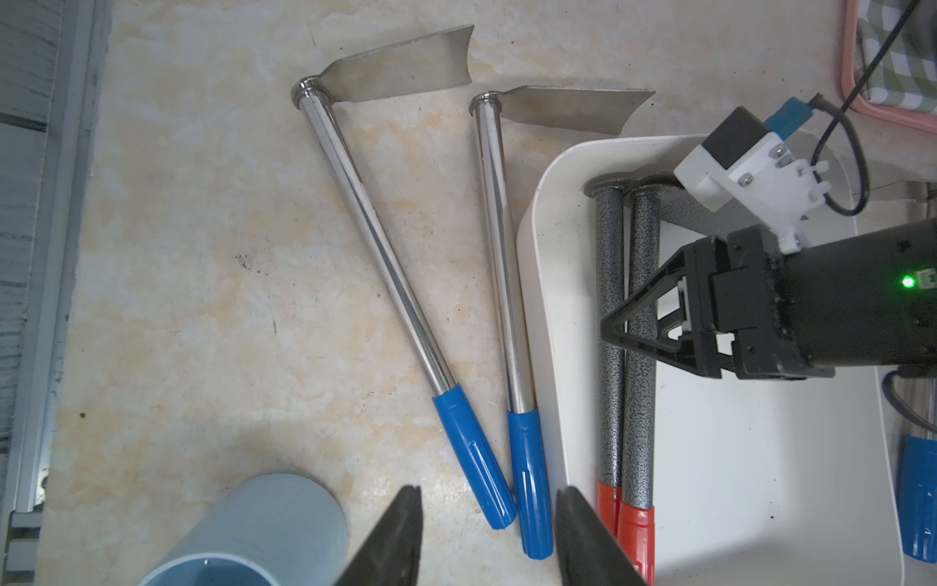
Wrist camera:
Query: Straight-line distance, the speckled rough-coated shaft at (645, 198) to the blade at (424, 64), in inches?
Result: 7.7 inches
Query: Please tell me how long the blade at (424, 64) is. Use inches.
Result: 4.3 inches
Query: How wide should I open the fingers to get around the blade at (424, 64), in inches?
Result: 1.6 inches
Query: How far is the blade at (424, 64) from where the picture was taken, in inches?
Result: 9.9 inches
